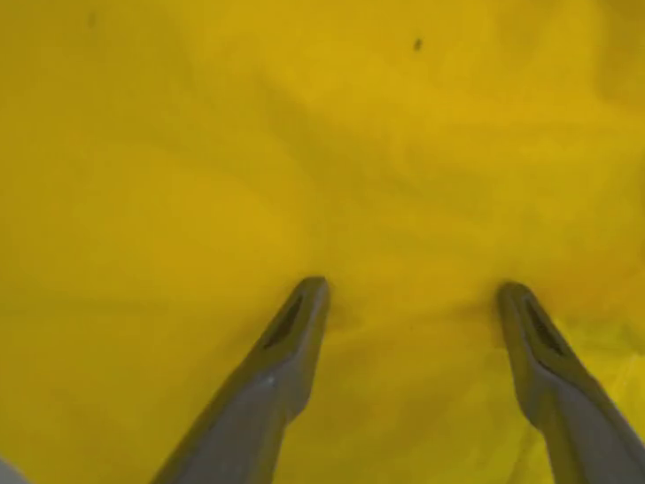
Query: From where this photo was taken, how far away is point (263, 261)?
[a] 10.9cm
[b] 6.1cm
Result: a
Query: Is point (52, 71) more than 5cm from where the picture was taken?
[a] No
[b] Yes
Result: b
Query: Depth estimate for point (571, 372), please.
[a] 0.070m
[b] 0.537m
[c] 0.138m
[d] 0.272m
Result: a
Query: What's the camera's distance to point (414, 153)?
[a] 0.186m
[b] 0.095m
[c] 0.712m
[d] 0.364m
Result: b
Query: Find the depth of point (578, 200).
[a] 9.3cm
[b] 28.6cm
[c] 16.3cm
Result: a
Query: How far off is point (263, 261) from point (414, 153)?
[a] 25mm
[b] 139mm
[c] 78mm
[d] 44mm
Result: d
